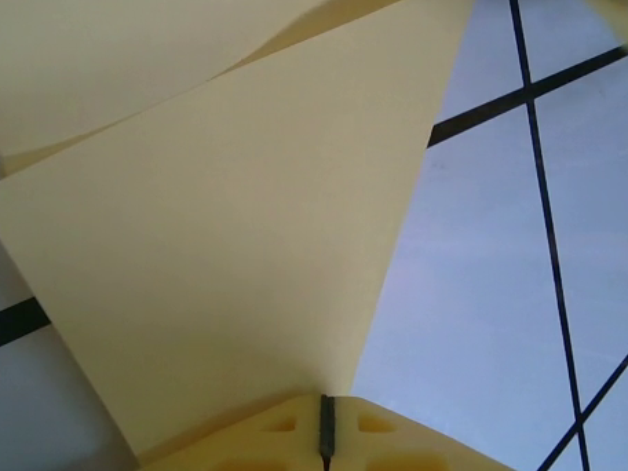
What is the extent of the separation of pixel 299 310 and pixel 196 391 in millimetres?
22

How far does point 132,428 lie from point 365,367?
0.046m

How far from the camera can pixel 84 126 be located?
69 millimetres

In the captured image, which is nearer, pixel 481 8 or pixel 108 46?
pixel 108 46

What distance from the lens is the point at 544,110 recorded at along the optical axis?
0.465ft

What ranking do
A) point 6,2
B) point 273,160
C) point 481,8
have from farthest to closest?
1. point 481,8
2. point 273,160
3. point 6,2

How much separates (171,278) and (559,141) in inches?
4.56

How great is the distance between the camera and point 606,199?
6.63 inches

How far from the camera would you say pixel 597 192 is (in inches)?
6.45

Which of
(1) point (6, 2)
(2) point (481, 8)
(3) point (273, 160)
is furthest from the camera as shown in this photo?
(2) point (481, 8)

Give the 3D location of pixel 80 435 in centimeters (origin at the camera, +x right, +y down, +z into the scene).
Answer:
(-3.1, 2.6, 7.2)

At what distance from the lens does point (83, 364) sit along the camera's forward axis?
0.233 ft

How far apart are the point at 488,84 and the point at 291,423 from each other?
8.8 centimetres

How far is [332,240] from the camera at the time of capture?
0.321 feet

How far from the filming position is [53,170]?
67mm

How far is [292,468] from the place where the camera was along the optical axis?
6.9cm

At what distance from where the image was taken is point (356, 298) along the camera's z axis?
0.336 feet

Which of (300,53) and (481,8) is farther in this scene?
(481,8)

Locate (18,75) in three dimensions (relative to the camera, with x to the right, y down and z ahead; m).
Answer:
(-0.035, -0.019, 0.064)

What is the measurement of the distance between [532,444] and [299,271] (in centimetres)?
9.6

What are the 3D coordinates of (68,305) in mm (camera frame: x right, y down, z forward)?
(-31, 9, 69)

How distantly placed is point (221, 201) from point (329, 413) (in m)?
0.036

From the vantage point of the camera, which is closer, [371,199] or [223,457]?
[223,457]
